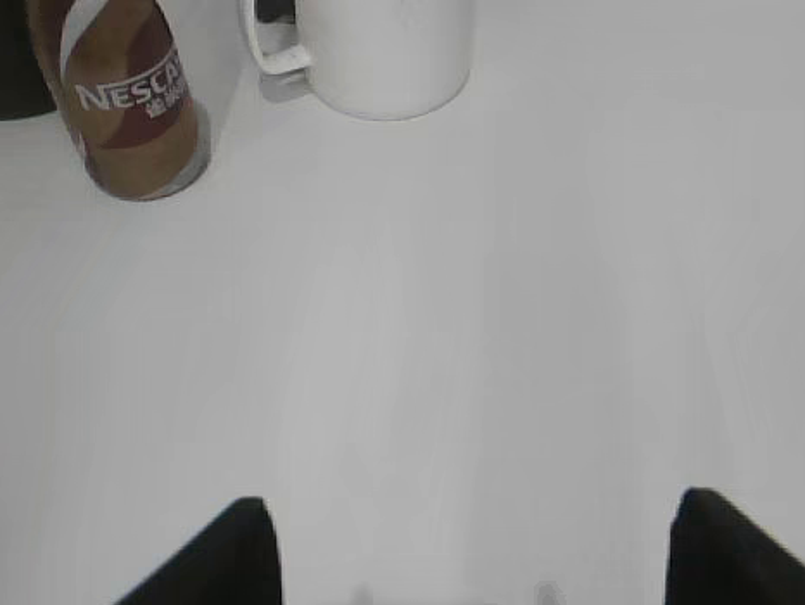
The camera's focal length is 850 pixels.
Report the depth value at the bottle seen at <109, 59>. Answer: Approximately 13 inches
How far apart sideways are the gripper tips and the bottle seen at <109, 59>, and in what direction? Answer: 5 inches to the left
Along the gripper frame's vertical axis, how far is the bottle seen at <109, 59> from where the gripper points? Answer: 2 inches up
